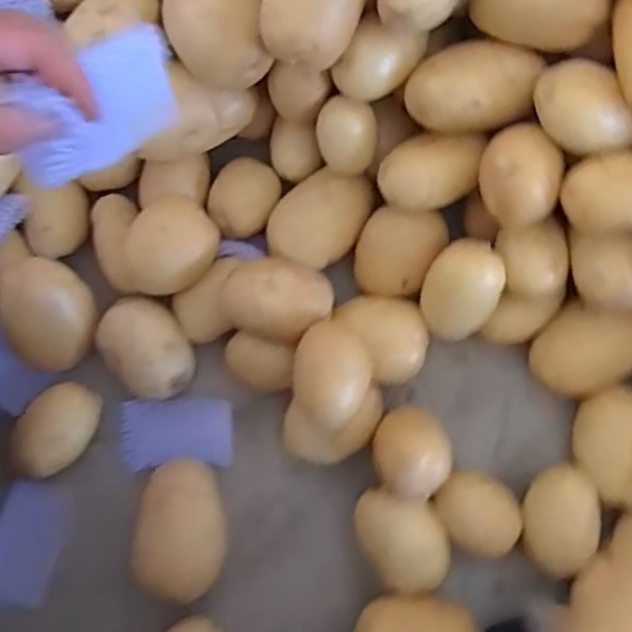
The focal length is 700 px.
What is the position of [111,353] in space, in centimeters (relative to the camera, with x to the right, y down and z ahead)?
(-17.9, 3.1, 62.7)

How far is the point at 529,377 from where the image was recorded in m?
0.664

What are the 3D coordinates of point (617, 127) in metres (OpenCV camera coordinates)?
(0.232, -0.145, 0.520)

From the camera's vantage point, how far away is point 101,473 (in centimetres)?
69.9

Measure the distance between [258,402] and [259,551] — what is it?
13.7 centimetres

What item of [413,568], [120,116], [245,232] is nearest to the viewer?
[120,116]

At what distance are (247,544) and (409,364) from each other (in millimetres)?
229

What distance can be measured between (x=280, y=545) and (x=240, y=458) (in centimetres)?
9.0

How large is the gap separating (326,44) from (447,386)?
35.0 cm

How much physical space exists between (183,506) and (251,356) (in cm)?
14.1

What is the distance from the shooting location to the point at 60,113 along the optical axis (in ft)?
1.150

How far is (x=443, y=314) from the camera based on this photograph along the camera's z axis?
61.4 cm

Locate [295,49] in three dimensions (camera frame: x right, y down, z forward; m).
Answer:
(-0.015, -0.198, 0.503)

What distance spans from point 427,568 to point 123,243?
38.3 centimetres

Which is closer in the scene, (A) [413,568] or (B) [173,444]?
(A) [413,568]

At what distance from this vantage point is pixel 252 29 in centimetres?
53.0

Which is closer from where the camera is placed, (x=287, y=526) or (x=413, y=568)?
(x=413, y=568)

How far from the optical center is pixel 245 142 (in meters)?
0.681

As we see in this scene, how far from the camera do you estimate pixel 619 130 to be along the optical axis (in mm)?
522

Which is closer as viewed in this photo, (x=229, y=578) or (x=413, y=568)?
(x=413, y=568)

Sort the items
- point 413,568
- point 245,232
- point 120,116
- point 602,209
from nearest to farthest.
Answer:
1. point 120,116
2. point 602,209
3. point 413,568
4. point 245,232

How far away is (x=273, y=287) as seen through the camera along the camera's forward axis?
608mm

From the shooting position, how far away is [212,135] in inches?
25.06
